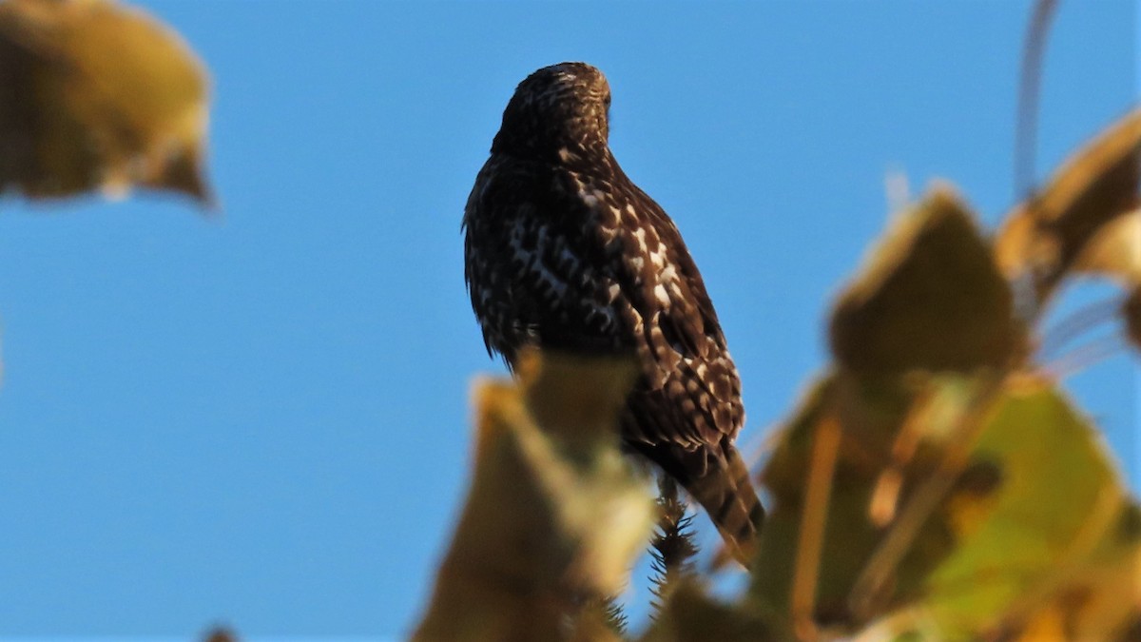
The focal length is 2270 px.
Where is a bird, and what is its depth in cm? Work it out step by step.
Position in the image: (606, 288)
Opposite edges: (507, 107), (753, 552)
Size in pixels = √((753 - 507)² + (552 - 107)²) = 508 px
True size ≈ 44.0 cm
Depth = focal length · true size / size in pixels = 2270 · 44.0 / 508 = 196.6 cm
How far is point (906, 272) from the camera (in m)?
0.262
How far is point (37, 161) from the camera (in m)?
0.270
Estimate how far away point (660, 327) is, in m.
1.919
